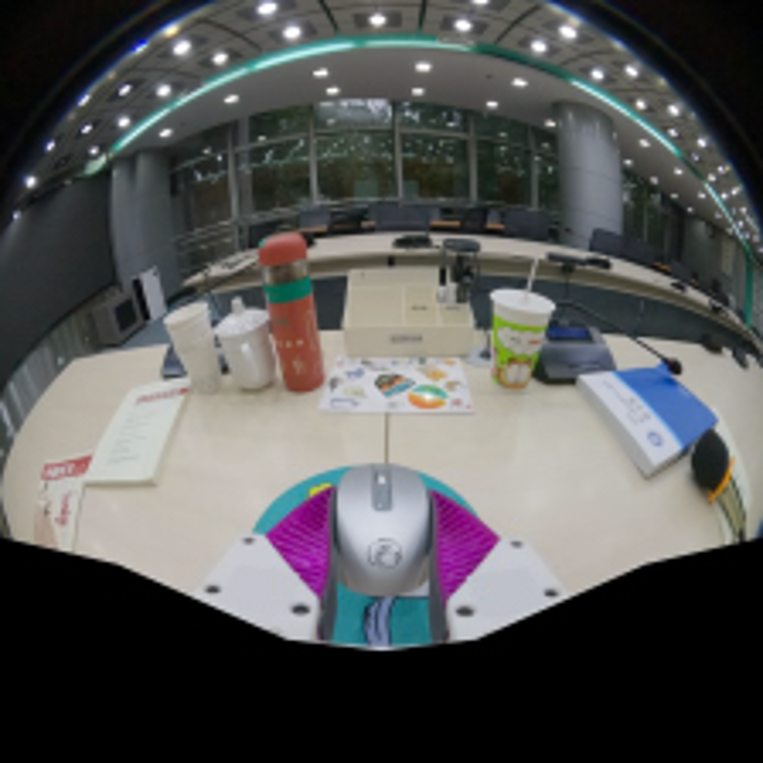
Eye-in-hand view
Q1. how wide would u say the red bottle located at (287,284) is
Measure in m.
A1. 0.055 m

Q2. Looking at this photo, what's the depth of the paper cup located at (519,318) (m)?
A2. 0.340 m

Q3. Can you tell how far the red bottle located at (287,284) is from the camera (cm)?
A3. 35.4 cm

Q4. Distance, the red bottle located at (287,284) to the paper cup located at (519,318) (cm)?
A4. 29.5 cm

